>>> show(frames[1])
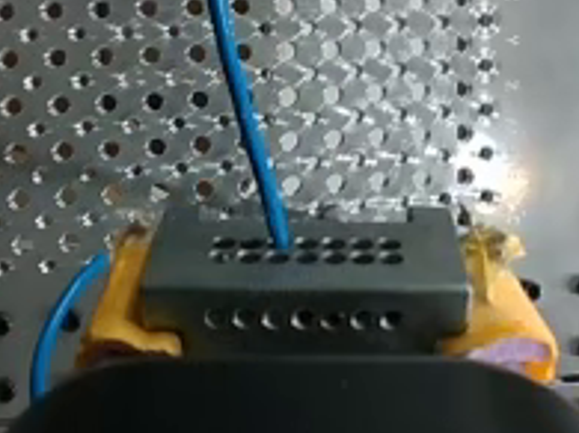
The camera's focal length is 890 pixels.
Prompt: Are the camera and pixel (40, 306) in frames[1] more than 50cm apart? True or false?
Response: False.

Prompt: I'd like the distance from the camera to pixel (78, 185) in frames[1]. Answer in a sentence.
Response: From the lens, pixel (78, 185) in frames[1] is about 39.4cm away.

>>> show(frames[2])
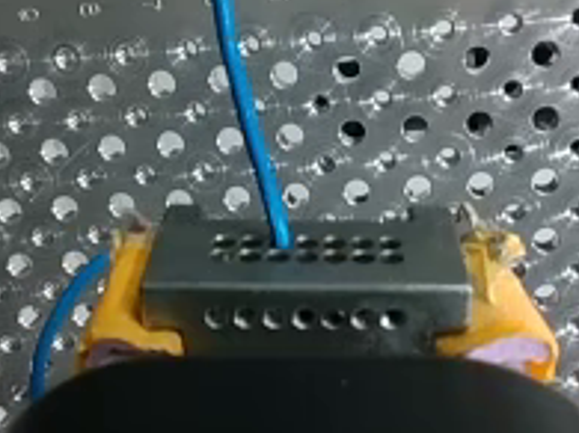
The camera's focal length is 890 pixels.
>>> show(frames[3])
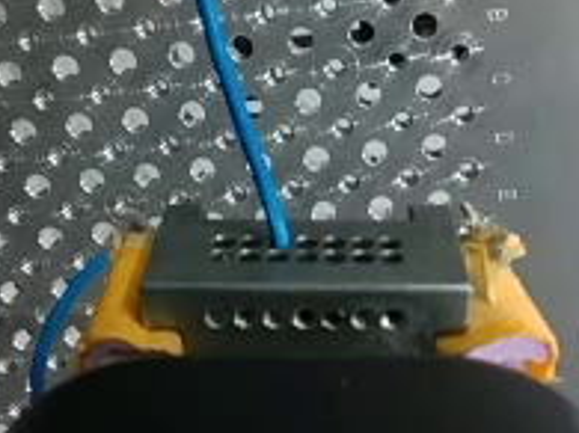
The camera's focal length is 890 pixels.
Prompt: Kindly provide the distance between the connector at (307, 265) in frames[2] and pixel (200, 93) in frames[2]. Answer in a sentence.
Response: The direct distance between the connector at (307, 265) in frames[2] and pixel (200, 93) in frames[2] works out to 17.9cm.

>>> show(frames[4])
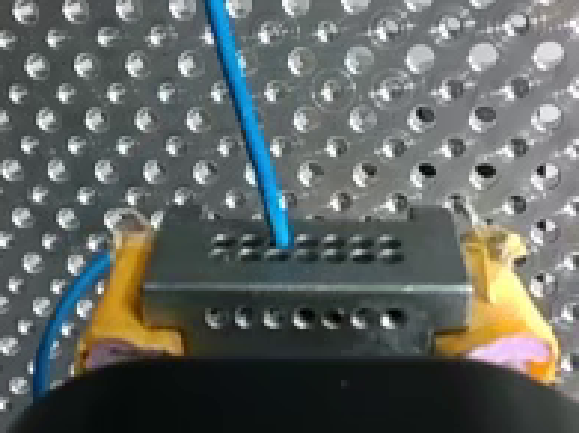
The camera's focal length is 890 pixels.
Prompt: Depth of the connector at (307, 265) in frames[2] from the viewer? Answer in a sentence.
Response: The camera is separated from the connector at (307, 265) in frames[2] by 11.8cm.

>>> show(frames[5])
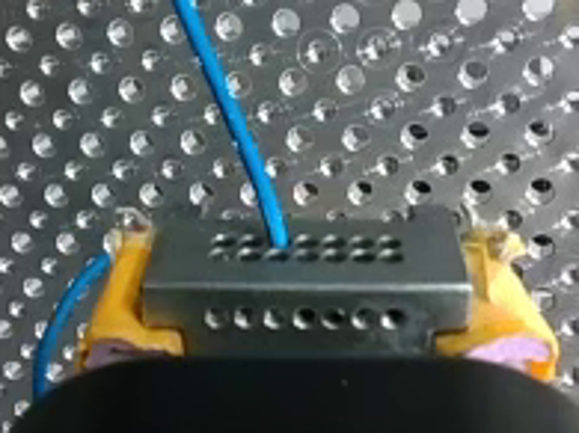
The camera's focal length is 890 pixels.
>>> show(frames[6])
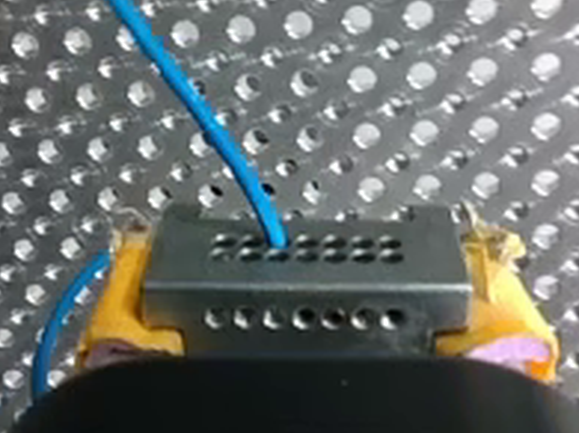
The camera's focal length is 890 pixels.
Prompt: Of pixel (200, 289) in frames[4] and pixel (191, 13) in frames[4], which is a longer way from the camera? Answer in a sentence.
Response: Seen from the camera, of pixel (200, 289) in frames[4] and pixel (191, 13) in frames[4] the further one is pixel (191, 13) in frames[4].

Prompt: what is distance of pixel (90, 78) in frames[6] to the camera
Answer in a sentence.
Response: From where the picture was taken, pixel (90, 78) in frames[6] is about 31.9cm away.

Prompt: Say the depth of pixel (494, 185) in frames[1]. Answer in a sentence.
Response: The estimated depth of pixel (494, 185) in frames[1] from the camera is 41.2cm.

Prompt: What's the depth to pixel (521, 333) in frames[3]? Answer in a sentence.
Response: The distance between the lens and pixel (521, 333) in frames[3] is 11.4cm.

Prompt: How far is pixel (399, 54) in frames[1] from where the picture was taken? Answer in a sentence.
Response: Pixel (399, 54) in frames[1] appears at a camera distance of 40.1cm.

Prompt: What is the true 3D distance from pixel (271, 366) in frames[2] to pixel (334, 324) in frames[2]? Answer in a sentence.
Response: A string stretched from pixel (271, 366) in frames[2] to pixel (334, 324) in frames[2] would measure 2.8cm.

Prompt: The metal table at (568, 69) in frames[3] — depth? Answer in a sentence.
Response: By my estimate, the metal table at (568, 69) in frames[3] is 28.5cm from the camera.

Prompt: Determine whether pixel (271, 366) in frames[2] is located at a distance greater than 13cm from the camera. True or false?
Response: False.

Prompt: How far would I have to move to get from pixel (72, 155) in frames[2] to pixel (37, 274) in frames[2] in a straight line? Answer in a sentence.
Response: The Euclidean distance from pixel (72, 155) in frames[2] to pixel (37, 274) in frames[2] measures 4.7cm.

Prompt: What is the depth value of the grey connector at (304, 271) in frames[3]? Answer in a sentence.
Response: In camera coordinates, the grey connector at (304, 271) in frames[3] has a depth of 11.7cm.

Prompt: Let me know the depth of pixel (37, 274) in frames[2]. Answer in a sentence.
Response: The range from the camera to pixel (37, 274) in frames[2] is 31.7cm.

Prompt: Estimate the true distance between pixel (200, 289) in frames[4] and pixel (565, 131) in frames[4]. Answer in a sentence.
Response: The real-world distance between pixel (200, 289) in frames[4] and pixel (565, 131) in frames[4] is approximately 19.8cm.

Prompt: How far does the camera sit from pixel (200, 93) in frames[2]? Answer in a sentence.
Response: Pixel (200, 93) in frames[2] lies at roughly 28.8cm from the camera.

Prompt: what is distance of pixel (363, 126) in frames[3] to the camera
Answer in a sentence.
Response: The camera sees pixel (363, 126) in frames[3] at a depth of 29.9cm.

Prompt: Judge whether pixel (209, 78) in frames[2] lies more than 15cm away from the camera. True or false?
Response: True.

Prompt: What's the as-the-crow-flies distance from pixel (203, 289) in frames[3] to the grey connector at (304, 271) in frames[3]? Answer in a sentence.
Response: The 3D distance between pixel (203, 289) in frames[3] and the grey connector at (304, 271) in frames[3] comes to 1.3cm.

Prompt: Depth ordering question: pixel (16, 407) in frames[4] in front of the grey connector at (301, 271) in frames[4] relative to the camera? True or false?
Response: False.

